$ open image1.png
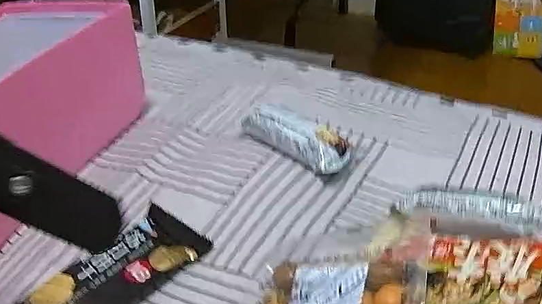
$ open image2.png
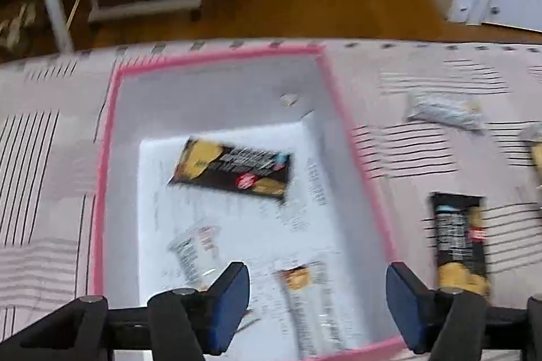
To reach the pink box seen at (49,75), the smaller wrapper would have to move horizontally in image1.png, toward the left.
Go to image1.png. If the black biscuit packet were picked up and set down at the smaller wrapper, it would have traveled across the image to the right.
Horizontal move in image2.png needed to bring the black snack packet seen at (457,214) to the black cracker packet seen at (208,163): left.
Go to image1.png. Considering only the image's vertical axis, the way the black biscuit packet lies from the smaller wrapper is down.
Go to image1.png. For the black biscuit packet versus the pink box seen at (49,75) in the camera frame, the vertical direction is down.
